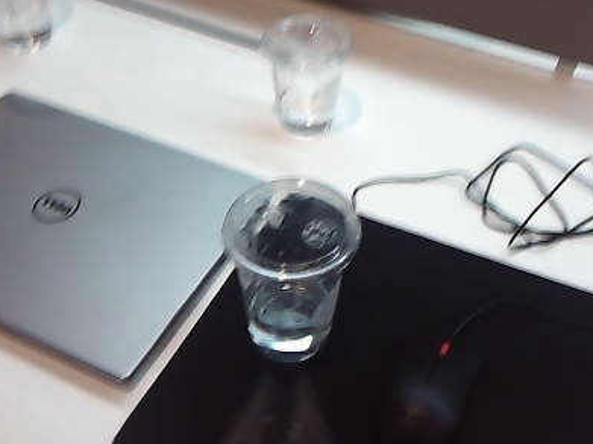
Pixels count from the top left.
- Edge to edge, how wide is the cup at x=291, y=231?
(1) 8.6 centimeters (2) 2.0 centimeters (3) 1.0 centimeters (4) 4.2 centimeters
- (1)
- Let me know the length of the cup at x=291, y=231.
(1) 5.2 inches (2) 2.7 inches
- (1)
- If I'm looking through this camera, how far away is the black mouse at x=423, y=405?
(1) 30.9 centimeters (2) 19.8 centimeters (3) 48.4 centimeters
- (3)
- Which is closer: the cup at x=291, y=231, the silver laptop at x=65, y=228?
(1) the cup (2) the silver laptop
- (1)
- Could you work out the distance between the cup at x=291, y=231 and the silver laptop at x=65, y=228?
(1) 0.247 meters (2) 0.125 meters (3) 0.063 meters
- (1)
